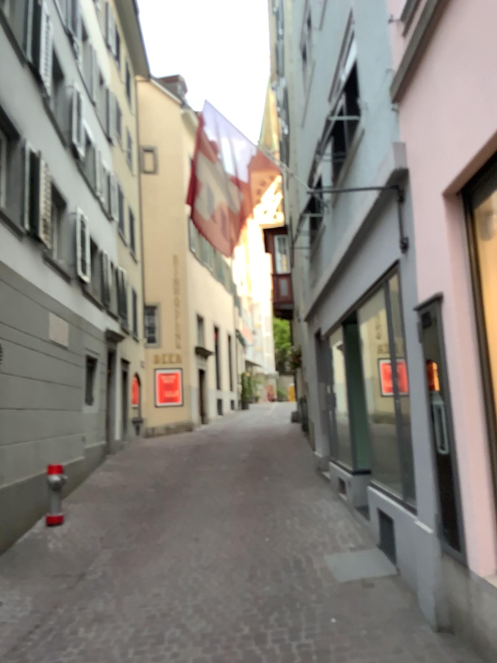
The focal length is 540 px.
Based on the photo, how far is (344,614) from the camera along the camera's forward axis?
374 centimetres

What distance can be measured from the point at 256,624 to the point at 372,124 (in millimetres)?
3935

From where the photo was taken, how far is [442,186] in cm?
304

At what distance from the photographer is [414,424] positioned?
3.76 m

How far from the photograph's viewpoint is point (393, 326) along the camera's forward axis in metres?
4.22

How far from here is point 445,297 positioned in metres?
3.16

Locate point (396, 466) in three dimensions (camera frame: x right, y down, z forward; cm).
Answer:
(121, 113, 450)

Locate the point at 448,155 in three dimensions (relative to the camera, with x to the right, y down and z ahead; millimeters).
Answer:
(1103, -969, 3021)

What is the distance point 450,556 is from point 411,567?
0.76m

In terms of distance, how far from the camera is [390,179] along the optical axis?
4.16 m

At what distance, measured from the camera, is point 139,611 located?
421 cm

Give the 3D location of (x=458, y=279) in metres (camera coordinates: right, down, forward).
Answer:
(1.18, -0.28, 3.07)

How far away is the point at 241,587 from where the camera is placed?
4422mm

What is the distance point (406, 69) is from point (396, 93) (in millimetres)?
254

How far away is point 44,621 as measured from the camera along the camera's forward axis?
4168mm
